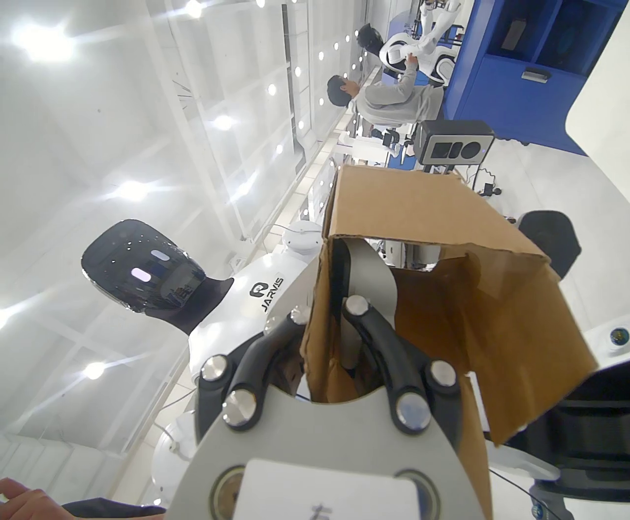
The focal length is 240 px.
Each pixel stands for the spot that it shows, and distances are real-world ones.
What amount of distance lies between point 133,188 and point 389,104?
10.738 feet

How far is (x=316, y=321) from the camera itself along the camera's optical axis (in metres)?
0.089

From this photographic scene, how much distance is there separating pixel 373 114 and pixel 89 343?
13.783 ft

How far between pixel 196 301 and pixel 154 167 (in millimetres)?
3627

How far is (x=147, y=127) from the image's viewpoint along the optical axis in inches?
116.04

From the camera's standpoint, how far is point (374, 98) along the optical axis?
5.744 ft

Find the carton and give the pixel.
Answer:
(443, 296)

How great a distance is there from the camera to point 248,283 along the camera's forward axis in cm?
44.1

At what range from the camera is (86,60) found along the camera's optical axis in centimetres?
219.9

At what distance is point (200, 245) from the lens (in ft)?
13.467

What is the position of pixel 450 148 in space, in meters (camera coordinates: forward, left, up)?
(0.233, -0.125, 0.099)

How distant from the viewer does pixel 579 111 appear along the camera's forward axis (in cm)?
50.1

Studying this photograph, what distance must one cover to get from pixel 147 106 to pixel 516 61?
3.817 metres

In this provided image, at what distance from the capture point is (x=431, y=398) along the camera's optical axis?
2.64 inches

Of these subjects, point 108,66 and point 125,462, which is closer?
point 108,66

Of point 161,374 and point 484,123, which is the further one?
point 161,374

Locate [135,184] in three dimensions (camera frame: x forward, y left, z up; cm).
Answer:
(297.5, 251.5, 84.9)
